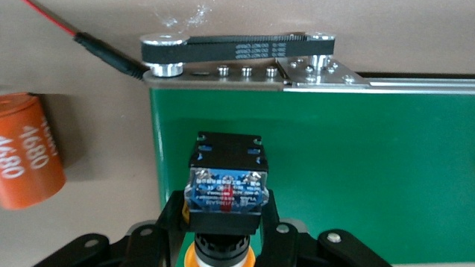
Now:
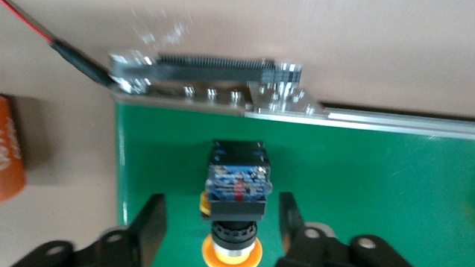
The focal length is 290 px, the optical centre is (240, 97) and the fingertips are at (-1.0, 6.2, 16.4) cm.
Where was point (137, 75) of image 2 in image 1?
[168, 59]
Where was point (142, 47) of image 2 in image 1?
[167, 31]
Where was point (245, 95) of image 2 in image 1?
[280, 71]
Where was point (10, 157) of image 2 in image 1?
[47, 154]
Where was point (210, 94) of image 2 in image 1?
[245, 72]
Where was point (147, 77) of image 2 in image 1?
[179, 61]
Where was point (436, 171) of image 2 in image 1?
out of view
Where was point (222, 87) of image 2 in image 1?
[254, 65]
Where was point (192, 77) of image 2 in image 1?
[224, 57]
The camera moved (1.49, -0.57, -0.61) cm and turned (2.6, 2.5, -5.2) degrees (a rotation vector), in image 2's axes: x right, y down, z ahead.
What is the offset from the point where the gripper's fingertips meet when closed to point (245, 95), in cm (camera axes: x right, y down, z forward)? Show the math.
In image 1: (280, 71)
Lens distortion: small
Without the rotation = (280, 71) rotated by (-2.6, -2.5, 5.2) degrees = (269, 87)
Shift in x = 269 − 245 = 24 px
Pixels from centre = 269 − 240 = 29 px
Depth = (focal length × move right − pixels from centre × move ahead) ÷ shift = (290 × 1.49 − 29 × (-0.61)) ÷ 24 = (432.1 − (-17.69)) ÷ 24 = 449.79 ÷ 24 = 18.7 cm
Right of the camera = (x − centre x) × depth ÷ focal length = (245 − 240) × 18.7 ÷ 290 = 0.3 cm
Down from the camera = (y − centre y) × depth ÷ focal length = (95 − 97) × 18.7 ÷ 290 = -0.1 cm
From the fingertips = (right, down, depth) − fingertips = (0.3, -0.1, 18.7) − (-1.0, 6.2, 16.4) = (1.3, -6.3, 2.3) cm
If I closed now, would that point be between the fingertips? no
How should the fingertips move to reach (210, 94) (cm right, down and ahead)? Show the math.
In image 1: (245, 72)
Lens distortion: small
Without the rotation = (245, 72) rotated by (-2.6, -2.5, 5.2) degrees = (234, 85)
Shift in x = 234 − 210 = 24 px
Pixels from centre = 234 − 240 = -6 px
Depth = (focal length × move right − pixels from centre × move ahead) ÷ shift = (290 × 1.49 − (-6) × (-0.61)) ÷ 24 = (432.1 − 3.66) ÷ 24 = 428.44 ÷ 24 = 17.9 cm
Right of the camera = (x − centre x) × depth ÷ focal length = (210 − 240) × 17.9 ÷ 290 = -1.9 cm
Down from the camera = (y − centre y) × depth ÷ focal length = (94 − 97) × 17.9 ÷ 290 = -0.2 cm
From the fingertips = (right, down, depth) − fingertips = (-1.9, -0.2, 17.9) − (-1.0, 6.2, 16.4) = (-0.9, -6.4, 1.5) cm
If I closed now, would that point be between the fingertips? no
